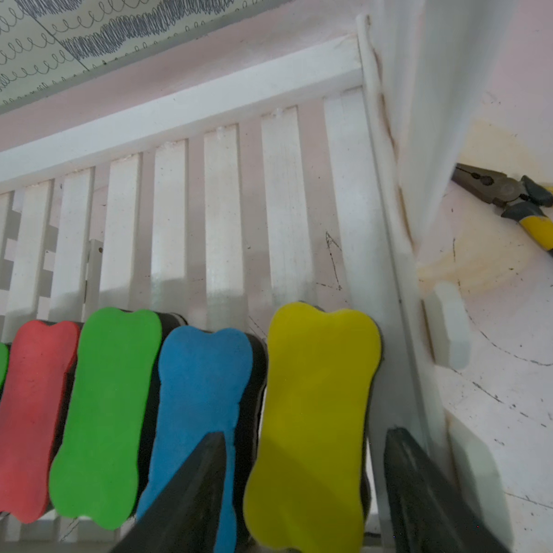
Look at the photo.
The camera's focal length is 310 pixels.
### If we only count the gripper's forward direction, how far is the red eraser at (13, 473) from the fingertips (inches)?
Approximately 0.5 inches.

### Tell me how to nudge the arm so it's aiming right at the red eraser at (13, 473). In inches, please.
4.5 inches to the left; 1.3 inches down.

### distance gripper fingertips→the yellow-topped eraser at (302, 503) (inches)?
Approximately 0.6 inches.

